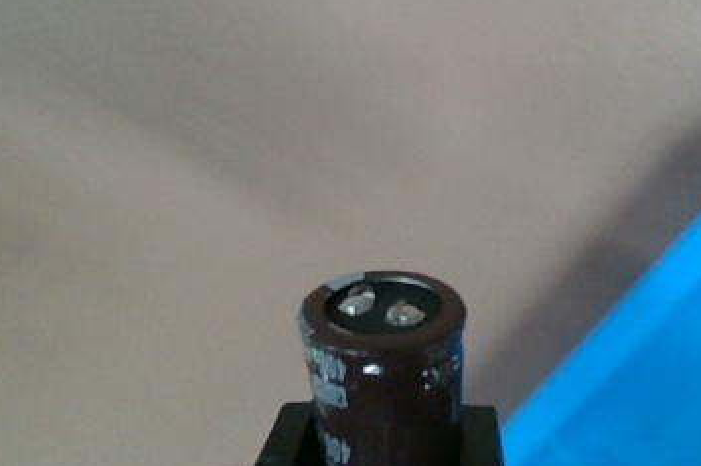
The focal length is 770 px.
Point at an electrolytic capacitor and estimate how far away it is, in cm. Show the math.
Position in the image: (382, 334)
Opposite edges: (320, 447), (459, 447)
Size in pixels = 459 - 320 = 139 px
Real size ≈ 2.5 cm
Distance from the camera = focal length · real size / size in pixels = 770 · 2.5 / 139 = 13.8 cm
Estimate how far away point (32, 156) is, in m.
0.303
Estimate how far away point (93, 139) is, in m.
0.297
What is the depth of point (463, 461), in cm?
13.7
